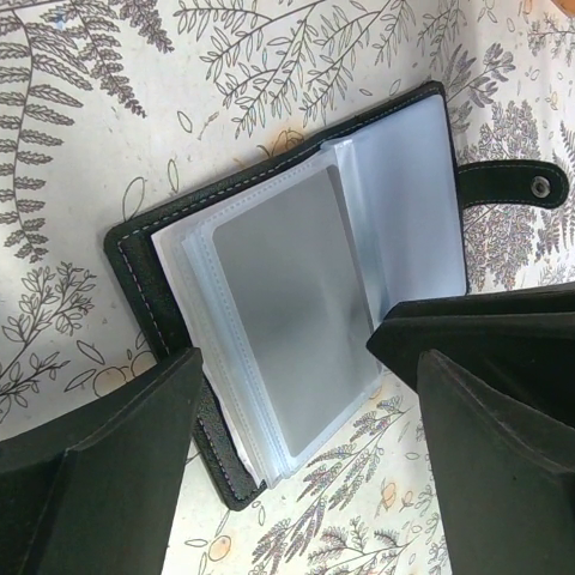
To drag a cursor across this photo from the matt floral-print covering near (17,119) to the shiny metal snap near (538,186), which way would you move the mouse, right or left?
right
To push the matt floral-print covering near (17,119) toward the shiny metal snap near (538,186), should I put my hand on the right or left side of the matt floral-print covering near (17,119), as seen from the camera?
left
